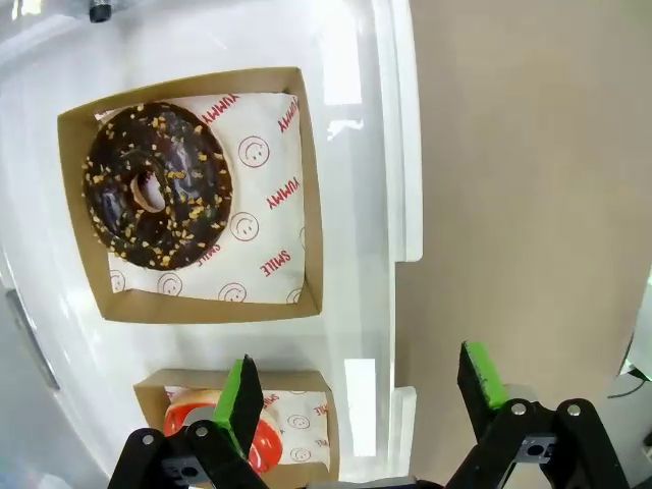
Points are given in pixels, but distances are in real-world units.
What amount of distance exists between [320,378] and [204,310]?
0.297ft

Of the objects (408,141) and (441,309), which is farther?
(441,309)

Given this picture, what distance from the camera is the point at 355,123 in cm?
19.4

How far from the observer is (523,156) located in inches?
8.29

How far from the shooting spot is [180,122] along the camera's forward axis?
170 millimetres

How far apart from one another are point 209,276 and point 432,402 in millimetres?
203

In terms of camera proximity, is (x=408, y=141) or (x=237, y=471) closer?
(x=237, y=471)

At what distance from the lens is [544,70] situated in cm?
19.0

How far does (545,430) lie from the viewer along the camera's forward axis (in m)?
0.09

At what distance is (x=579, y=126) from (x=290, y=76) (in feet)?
0.64

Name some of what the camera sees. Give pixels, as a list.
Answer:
- nut donut (156, 185)

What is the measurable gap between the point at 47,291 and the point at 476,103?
33.5cm

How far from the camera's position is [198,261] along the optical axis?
20.0 centimetres

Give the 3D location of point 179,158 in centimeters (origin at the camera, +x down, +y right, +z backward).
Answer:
(-4.6, -7.3, -17.1)

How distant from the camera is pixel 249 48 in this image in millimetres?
177

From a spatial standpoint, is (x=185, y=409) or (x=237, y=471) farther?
(x=185, y=409)

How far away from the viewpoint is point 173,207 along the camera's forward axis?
6.96 inches

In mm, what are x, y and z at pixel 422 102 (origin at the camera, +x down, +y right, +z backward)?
(-86, 56, -198)
